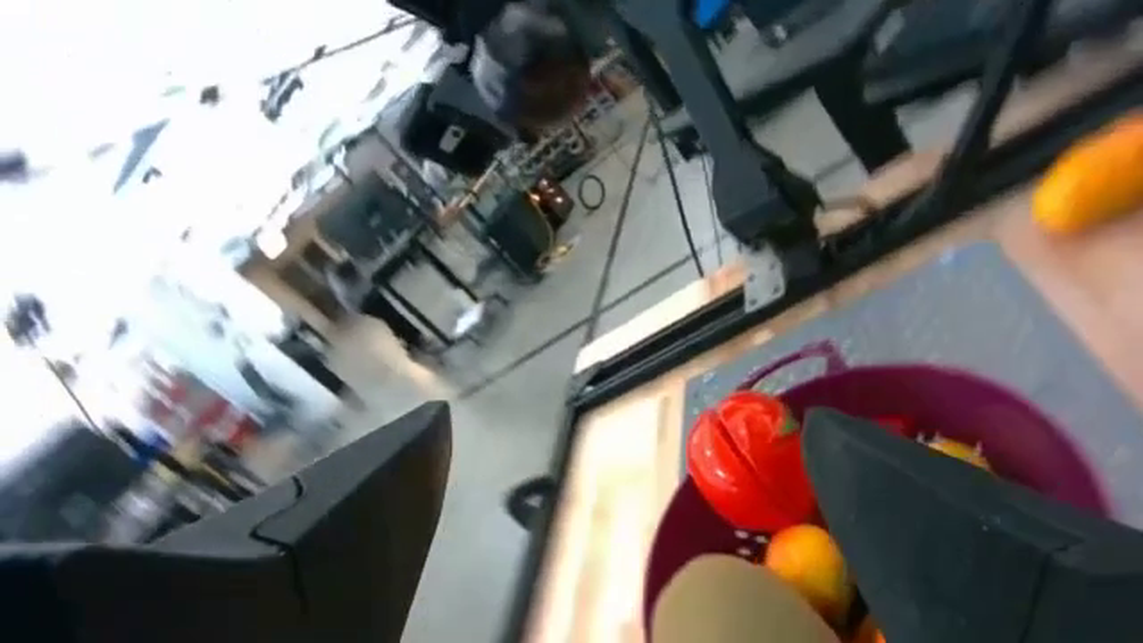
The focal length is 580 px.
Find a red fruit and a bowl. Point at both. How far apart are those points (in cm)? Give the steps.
Red fruit: pixel (742, 454), depth ≈ 21.8 cm
Bowl: pixel (1001, 429), depth ≈ 19.6 cm
Difference across the image ≈ 8.4 cm
Depth difference = 21.8 − 19.6 = 2.2 cm
Straight-line distance = √(difference across the image² + depth difference²) = √(8.4² + 2.2²) = 8.7 cm
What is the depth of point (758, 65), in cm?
95.0
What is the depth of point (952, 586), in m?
0.070
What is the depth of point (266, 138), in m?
4.400
